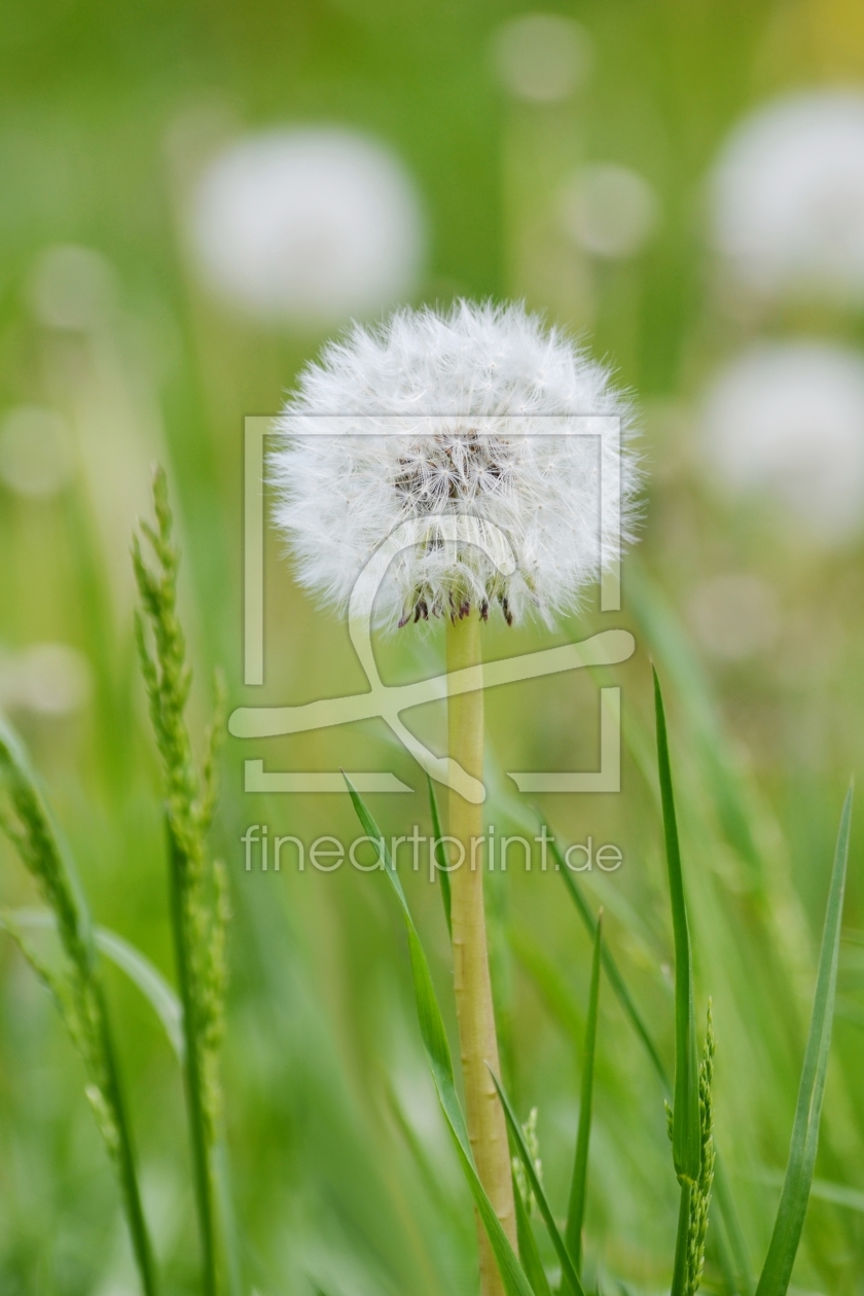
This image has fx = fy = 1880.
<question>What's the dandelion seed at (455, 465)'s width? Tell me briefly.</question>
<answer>Approximately 4.7 centimetres.</answer>
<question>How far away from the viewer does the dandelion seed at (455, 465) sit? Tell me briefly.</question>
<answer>Maybe 23.2 centimetres.</answer>
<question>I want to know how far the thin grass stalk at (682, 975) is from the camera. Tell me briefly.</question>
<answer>Roughly 21.6 centimetres.</answer>
